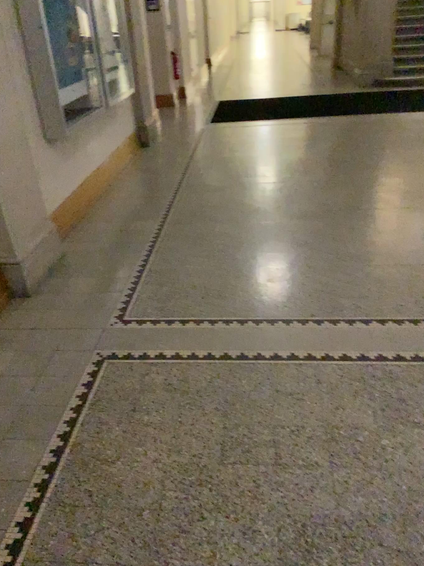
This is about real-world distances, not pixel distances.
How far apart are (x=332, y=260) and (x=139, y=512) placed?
2112 mm

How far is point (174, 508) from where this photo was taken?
168cm

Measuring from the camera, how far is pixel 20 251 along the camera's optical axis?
302cm

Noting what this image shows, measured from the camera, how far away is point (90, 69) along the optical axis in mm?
4502

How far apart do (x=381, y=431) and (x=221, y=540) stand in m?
0.77

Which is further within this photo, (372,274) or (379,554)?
(372,274)

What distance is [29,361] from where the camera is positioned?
246 centimetres

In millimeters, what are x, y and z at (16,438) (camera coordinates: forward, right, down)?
(2007, -799, 632)

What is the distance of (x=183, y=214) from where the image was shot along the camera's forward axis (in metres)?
4.13

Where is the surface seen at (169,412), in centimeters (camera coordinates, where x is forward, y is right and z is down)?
(210, -18, 55)

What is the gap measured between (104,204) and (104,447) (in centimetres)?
289

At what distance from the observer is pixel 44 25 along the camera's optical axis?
360cm

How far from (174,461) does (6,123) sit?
223 centimetres

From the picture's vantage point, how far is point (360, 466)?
1.79 meters

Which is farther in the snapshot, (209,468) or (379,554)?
(209,468)

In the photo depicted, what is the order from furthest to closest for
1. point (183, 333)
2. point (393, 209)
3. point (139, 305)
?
1. point (393, 209)
2. point (139, 305)
3. point (183, 333)

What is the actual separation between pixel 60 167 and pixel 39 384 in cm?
238

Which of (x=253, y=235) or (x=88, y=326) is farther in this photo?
(x=253, y=235)

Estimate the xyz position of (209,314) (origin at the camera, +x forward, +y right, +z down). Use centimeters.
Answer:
(276, -1, 18)

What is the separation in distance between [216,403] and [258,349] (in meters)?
0.42

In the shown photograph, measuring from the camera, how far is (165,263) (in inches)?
132

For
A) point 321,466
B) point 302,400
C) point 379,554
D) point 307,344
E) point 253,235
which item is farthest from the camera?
point 253,235

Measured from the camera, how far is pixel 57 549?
1.58 m
